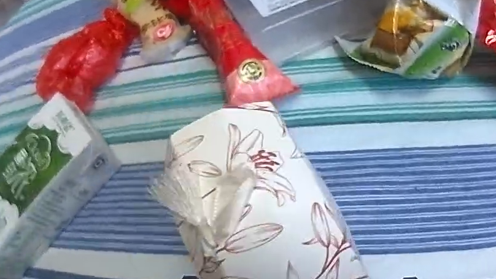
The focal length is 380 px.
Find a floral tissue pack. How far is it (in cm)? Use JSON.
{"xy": [269, 236], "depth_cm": 10.0}
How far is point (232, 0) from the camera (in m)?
0.193
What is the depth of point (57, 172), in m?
0.166
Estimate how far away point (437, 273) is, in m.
0.148
